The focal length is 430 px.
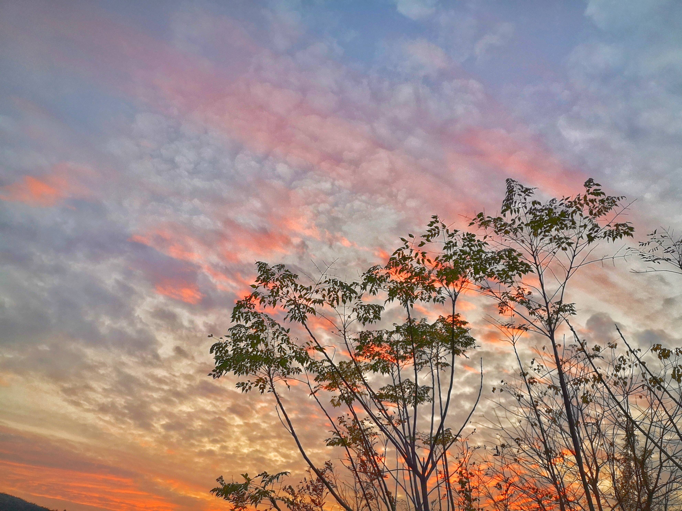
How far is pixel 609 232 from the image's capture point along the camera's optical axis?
1112cm

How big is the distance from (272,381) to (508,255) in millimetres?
7774

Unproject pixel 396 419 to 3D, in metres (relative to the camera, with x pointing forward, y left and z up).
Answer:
(12.58, -1.62, -4.76)

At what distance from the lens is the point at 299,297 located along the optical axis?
43.0ft

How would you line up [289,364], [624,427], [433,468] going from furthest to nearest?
[289,364] → [433,468] → [624,427]

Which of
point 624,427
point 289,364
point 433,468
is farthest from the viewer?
point 289,364

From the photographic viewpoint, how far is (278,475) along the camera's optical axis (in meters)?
12.4

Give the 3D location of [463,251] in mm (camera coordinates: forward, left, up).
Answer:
(11477, -3240, 98)

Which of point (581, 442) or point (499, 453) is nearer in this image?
point (581, 442)

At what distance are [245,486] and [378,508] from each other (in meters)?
4.79

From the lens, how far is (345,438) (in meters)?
13.5

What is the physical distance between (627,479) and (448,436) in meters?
4.80

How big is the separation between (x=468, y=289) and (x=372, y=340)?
341 cm

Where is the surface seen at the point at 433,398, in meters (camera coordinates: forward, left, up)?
(12.26, -2.60, -4.03)

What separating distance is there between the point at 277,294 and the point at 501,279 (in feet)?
21.0

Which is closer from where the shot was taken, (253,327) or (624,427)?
(624,427)

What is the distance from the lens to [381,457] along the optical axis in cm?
1378

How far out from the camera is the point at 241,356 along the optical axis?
12523 mm

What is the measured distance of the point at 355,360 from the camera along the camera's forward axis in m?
13.2

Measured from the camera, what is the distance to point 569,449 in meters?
9.85

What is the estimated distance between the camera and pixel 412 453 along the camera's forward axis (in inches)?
448

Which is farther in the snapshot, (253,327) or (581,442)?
(253,327)

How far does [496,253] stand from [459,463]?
22.7ft
